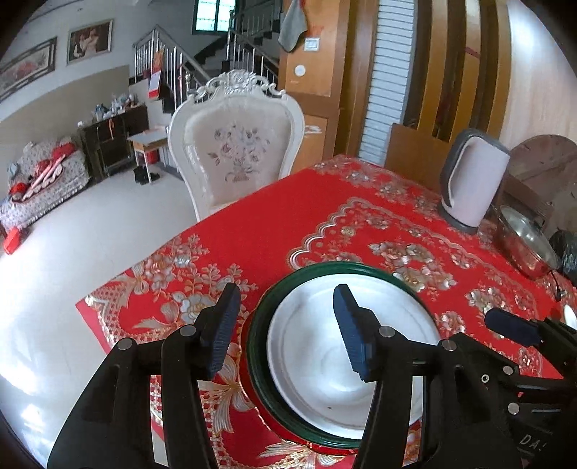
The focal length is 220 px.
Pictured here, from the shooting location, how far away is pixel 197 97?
56.5 centimetres

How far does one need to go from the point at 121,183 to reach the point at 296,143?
236.9cm

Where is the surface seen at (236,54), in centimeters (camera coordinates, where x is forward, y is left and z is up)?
(251.7, 76.6, 280.2)

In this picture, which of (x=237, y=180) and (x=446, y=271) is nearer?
(x=446, y=271)

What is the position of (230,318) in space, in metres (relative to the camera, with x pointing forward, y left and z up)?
(0.098, 0.026, -0.039)

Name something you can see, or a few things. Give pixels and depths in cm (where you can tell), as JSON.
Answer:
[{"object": "white carved chair", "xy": [234, 152], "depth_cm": 71.9}, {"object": "floor", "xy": [54, 307]}, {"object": "white plate", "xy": [325, 346], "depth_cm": 17.5}, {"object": "dark green plate", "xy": [258, 346], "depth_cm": 14.7}]

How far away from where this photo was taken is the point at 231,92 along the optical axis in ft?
2.01

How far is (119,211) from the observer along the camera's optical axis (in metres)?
1.63

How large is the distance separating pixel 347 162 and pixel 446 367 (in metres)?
0.69

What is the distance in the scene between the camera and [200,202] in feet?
2.47

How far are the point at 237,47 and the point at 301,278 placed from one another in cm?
377.8

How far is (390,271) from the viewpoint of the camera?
317 millimetres

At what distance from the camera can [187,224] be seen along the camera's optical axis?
1.55 m

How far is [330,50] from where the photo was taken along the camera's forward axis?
77.5cm

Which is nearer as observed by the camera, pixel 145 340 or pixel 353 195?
pixel 145 340

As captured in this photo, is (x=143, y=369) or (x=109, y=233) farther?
(x=109, y=233)

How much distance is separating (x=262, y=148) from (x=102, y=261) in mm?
1369

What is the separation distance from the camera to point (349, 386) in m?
0.16
